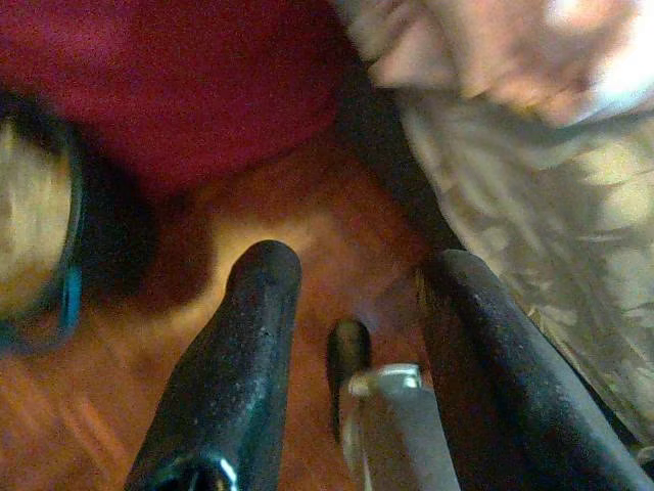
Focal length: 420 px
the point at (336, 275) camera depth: 24.4 inches.
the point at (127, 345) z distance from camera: 24.0 inches.
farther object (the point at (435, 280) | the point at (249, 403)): The point at (435, 280).
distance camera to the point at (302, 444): 23.5 inches.
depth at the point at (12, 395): 23.0 inches.
